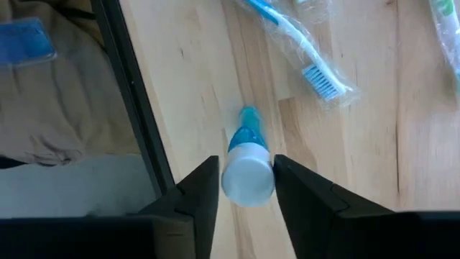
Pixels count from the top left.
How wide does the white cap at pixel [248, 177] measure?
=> About 2.1 centimetres.
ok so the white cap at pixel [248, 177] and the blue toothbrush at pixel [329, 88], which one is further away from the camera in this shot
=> The blue toothbrush.
